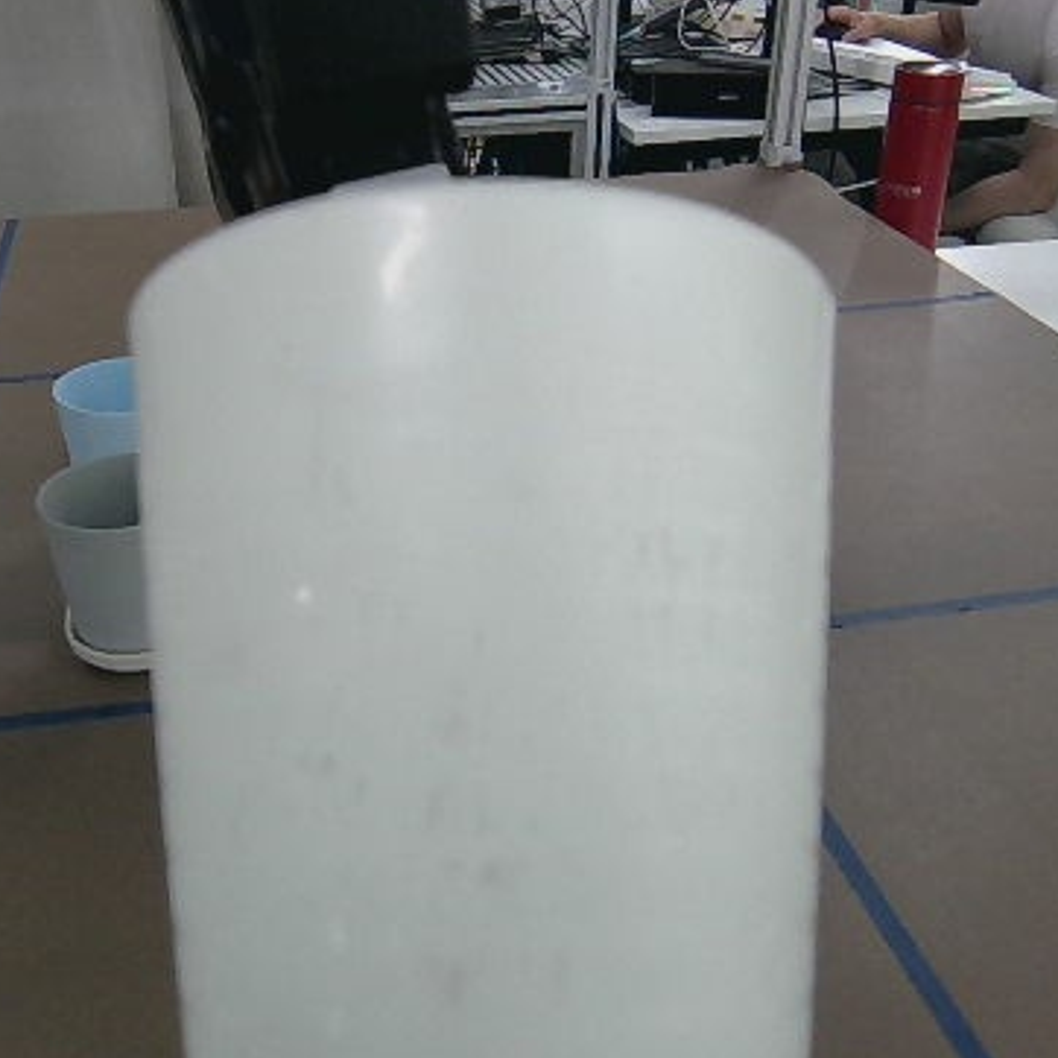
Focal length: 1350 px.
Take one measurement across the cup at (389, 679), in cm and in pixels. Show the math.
True size ≈ 7.3 cm
Opposite edges: (156, 679), (822, 679)
Size in pixels = 822 − 156 = 666 px
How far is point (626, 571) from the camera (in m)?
0.130
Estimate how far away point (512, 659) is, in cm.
13.1
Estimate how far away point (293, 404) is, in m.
0.132
